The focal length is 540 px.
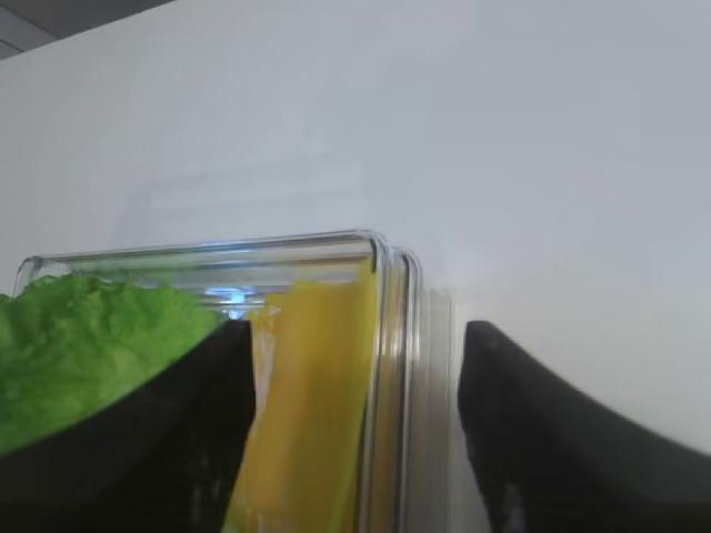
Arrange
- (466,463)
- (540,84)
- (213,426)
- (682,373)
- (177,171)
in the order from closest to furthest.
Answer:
(213,426)
(682,373)
(466,463)
(540,84)
(177,171)

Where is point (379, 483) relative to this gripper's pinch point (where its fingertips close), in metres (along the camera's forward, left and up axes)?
(0.032, -0.006, -0.041)

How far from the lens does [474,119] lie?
0.785ft

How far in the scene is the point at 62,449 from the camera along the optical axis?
6.6 cm

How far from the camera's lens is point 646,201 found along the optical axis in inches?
7.73

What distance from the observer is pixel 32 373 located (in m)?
0.24

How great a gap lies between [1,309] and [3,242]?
0.21 metres

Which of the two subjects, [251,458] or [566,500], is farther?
[251,458]

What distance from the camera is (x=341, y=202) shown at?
0.867 ft

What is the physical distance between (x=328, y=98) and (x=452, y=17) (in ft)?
0.24

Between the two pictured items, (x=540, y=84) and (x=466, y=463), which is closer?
(x=466, y=463)

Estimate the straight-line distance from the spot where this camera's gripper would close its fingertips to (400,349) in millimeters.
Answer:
53

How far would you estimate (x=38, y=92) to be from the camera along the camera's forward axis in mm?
442

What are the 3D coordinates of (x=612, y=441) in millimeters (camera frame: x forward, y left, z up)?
(70, -33, -25)

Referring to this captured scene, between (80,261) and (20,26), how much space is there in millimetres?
1104

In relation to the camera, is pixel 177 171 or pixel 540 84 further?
pixel 177 171

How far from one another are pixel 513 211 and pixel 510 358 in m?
0.13

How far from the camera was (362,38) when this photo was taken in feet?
0.93

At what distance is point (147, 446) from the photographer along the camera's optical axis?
0.07 metres

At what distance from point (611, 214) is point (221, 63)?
0.24m

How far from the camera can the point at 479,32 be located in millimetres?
249

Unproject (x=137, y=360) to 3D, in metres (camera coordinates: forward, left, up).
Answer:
(0.253, 0.103, -0.051)

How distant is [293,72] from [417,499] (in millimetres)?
224

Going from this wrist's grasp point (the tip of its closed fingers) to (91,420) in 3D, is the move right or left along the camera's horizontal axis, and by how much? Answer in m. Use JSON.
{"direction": "left", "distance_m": 0.036}

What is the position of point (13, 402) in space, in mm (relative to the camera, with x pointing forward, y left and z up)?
(235, 148, -66)

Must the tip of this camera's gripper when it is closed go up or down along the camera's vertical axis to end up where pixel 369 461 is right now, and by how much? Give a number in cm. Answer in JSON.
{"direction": "down", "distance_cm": 3.3}

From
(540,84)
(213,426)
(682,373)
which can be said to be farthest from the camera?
(540,84)
